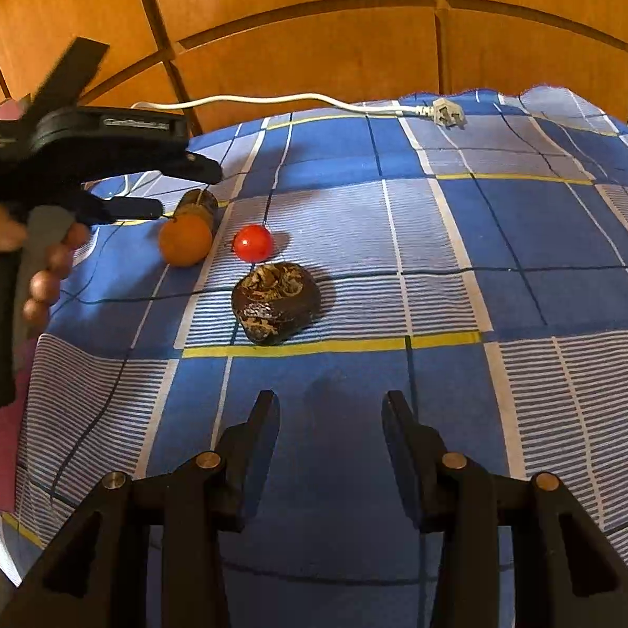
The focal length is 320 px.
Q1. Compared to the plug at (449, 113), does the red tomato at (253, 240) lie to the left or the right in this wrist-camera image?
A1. left

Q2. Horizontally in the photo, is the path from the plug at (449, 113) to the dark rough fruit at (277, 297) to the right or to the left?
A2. left

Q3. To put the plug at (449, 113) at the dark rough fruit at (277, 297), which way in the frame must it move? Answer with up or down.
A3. down

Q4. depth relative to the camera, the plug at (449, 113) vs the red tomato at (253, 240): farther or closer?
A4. farther

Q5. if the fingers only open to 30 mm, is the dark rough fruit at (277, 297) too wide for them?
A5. yes

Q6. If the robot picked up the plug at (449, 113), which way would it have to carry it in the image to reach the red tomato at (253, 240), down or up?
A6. down

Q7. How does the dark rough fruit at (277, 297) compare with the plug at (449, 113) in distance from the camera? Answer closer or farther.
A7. closer

